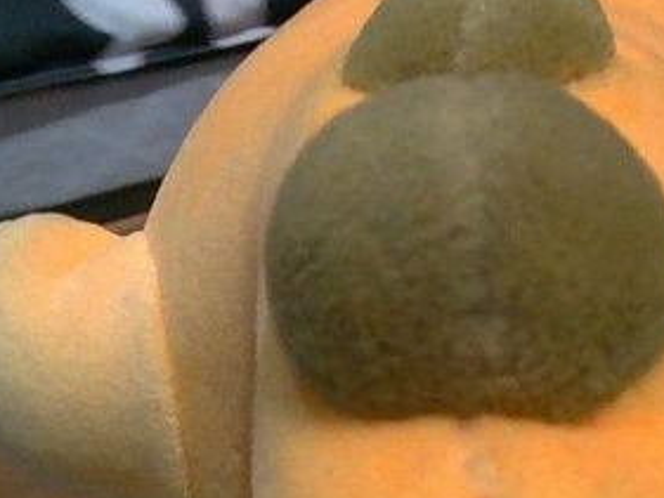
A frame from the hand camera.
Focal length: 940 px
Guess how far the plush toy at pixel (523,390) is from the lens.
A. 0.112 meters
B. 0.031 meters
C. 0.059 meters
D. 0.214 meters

C

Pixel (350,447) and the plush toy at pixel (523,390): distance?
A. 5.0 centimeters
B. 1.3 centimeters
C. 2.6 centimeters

B

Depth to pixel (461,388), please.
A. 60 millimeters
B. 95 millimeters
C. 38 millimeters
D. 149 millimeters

A

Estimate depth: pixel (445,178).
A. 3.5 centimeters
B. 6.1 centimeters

B

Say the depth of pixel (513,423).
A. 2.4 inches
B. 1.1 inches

A

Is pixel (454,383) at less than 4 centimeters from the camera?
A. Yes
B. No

B

